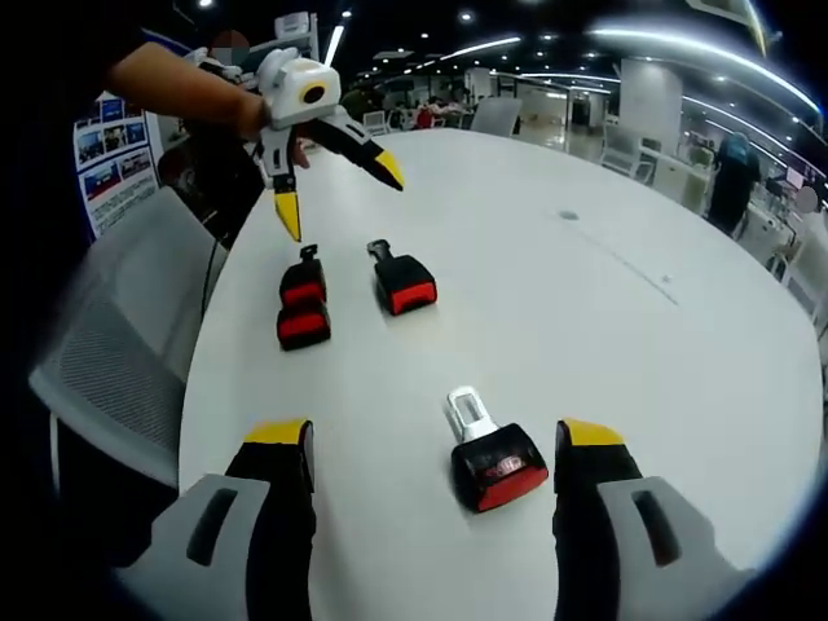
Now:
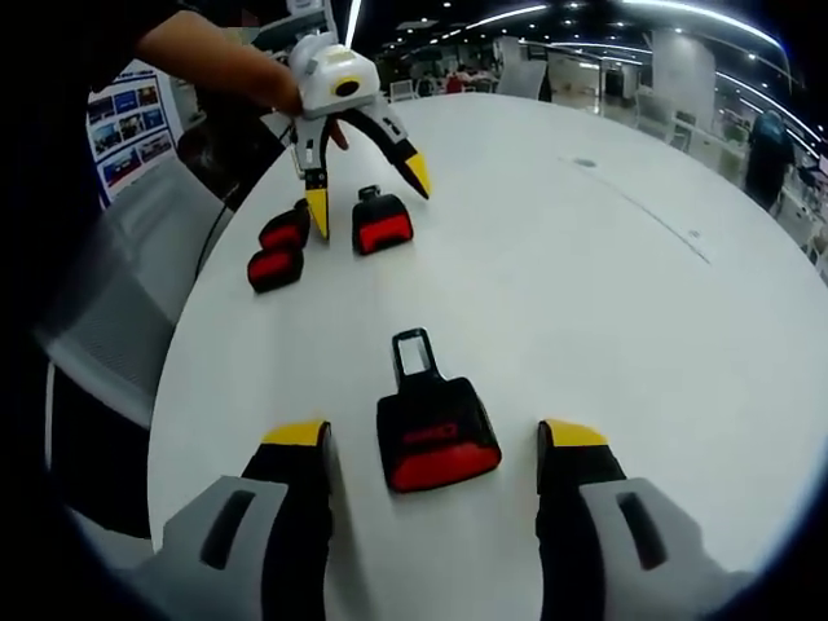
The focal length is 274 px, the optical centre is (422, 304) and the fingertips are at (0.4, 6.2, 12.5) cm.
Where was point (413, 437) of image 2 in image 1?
[491, 471]
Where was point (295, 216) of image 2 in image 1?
[311, 269]
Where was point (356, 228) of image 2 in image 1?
[386, 291]
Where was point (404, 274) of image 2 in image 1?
[434, 335]
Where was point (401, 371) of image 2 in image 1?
[460, 422]
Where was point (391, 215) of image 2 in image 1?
[418, 281]
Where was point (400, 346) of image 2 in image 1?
[454, 401]
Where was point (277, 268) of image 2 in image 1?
[310, 328]
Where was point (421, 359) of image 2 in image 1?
[474, 410]
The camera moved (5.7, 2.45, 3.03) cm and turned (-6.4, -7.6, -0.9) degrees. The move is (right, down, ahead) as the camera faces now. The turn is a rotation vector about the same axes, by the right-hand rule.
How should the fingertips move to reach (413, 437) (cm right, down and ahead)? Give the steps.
Same point in image 1: (491, 471)
Lens distortion: too large to triangulate
Depth by eye ≈ 9.6 cm
Right of the camera ≈ -0.4 cm
Down from the camera ≈ 5.1 cm
Offset = (right, down, depth) − fingertips = (-0.4, 5.1, 9.6) − (0.4, 6.2, 12.5) = (-0.8, -1.1, -2.9) cm
Between the fingers? maybe
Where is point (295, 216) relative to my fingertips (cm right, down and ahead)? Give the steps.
Same point in image 1: (311, 269)
Lens distortion: too large to triangulate
Depth by eye ≈ 26.3 cm
Right of the camera ≈ -13.8 cm
Down from the camera ≈ -9.5 cm
Offset = (right, down, depth) − fingertips = (-13.8, -9.5, 26.3) − (0.4, 6.2, 12.5) = (-14.2, -15.7, 13.8) cm
Between the fingers? no
